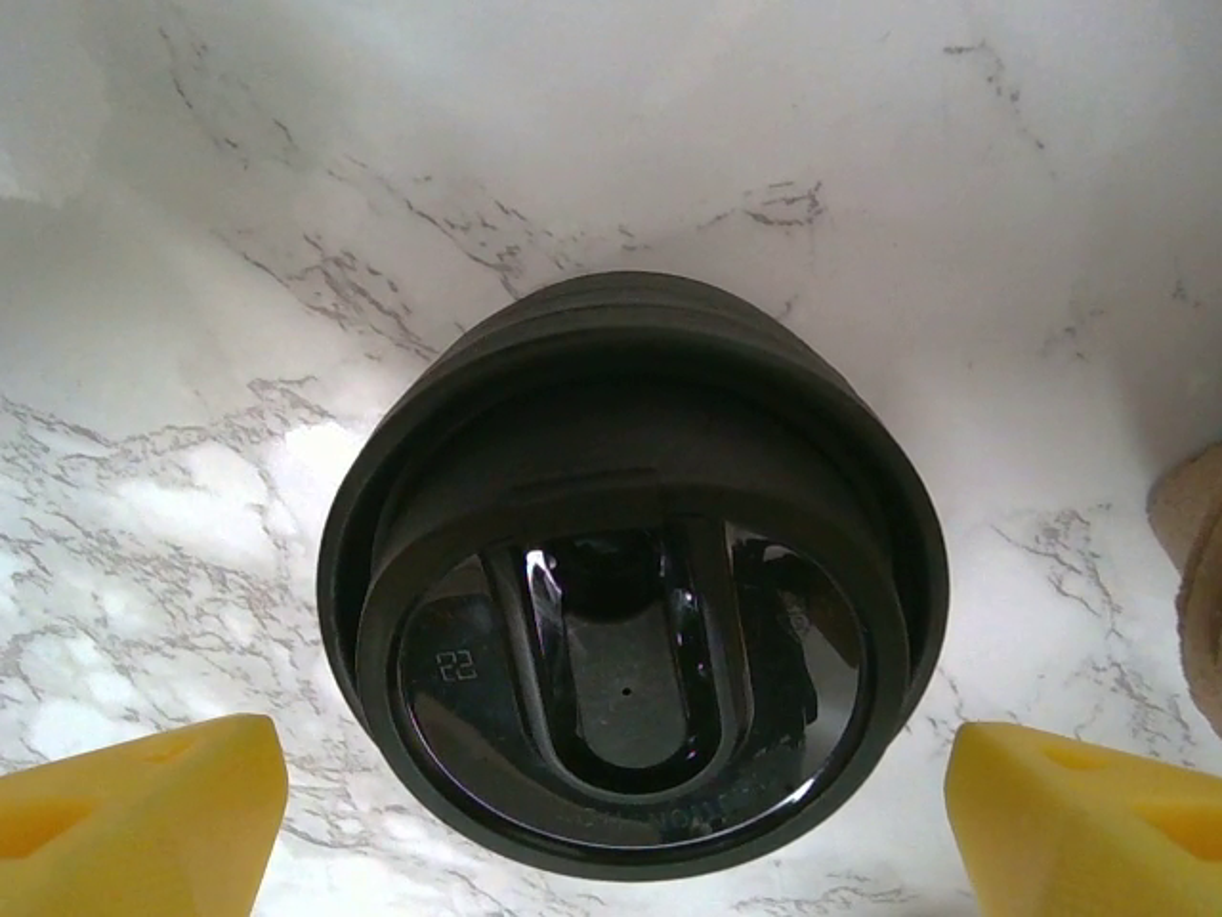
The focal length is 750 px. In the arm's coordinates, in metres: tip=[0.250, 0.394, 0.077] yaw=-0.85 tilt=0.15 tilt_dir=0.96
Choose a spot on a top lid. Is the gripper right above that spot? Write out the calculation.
Top lid: pixel (631, 669)
Spot straight below the gripper: (616, 740)
Error right in the image ~ 0.002 m
Error up in the image ~ 0.011 m
Image right, in the arm's axes = (cos(yaw), sin(yaw)) = (cos(-0.85), sin(-0.85)) = (0.660, -0.751)
Image up, in the arm's axes = (-sin(yaw), cos(yaw)) = (0.751, 0.660)
Move = error right * image right + error up * image up = 0.002 * (0.660, -0.751) + 0.011 * (0.751, 0.660) = (0.010, 0.006) m
New position = tip + move = (0.250, 0.394) + (0.010, 0.006) = (0.260, 0.400) m
Length of the move = sqrt(0.010**2 + 0.006**2) = 0.012 m
Lined up (within 0.02 m)? 0.012 < 0.02, so yes
